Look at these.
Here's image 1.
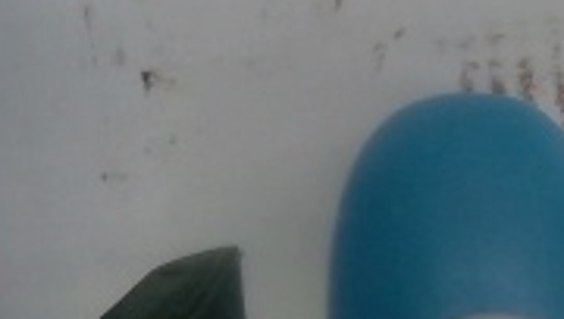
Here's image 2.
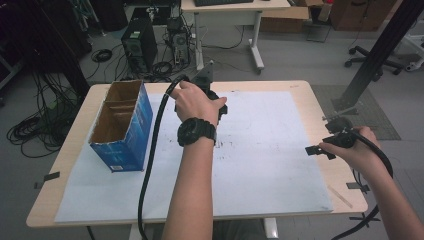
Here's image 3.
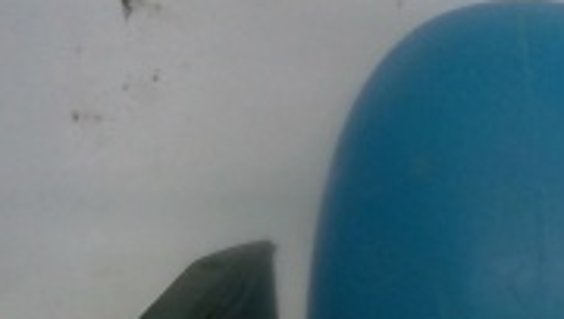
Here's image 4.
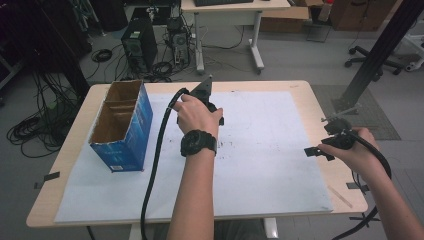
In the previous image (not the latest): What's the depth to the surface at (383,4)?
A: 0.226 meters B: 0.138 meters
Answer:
A
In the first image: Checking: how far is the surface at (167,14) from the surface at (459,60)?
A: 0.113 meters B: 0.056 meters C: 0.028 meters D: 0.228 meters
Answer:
A
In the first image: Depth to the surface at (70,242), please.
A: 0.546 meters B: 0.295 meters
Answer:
B
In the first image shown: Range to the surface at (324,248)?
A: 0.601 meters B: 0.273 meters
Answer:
B
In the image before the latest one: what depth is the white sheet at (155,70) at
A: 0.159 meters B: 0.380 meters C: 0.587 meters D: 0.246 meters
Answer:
D
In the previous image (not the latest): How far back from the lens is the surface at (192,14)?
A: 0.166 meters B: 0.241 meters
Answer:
B
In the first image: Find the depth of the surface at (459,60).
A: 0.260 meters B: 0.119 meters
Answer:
A
